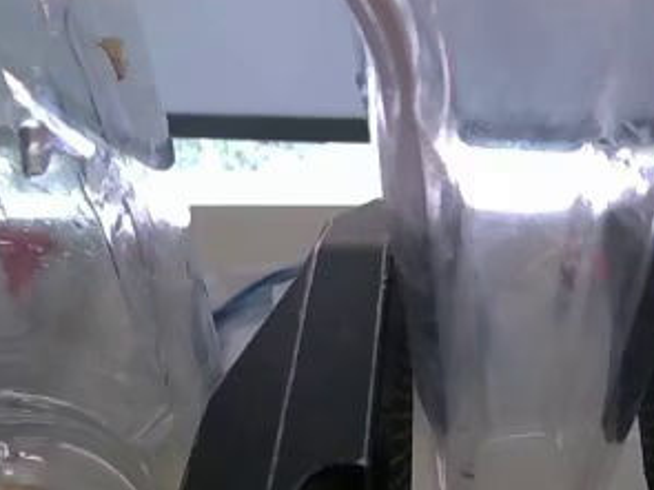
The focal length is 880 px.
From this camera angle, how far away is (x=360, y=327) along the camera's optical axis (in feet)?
0.228

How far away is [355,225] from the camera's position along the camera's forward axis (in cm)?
8.2

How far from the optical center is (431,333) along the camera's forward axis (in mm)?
78

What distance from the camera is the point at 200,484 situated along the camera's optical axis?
0.062 metres

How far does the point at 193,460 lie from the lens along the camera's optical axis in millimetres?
64

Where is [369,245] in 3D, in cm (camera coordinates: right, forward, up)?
(0.4, 7.8, 0.0)

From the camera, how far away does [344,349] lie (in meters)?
0.068

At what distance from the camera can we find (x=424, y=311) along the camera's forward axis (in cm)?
7.7

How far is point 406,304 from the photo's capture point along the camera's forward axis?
7.7 cm

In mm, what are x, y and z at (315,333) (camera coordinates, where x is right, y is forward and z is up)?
(-1, 70, -7)

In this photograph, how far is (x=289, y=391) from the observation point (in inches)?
2.59
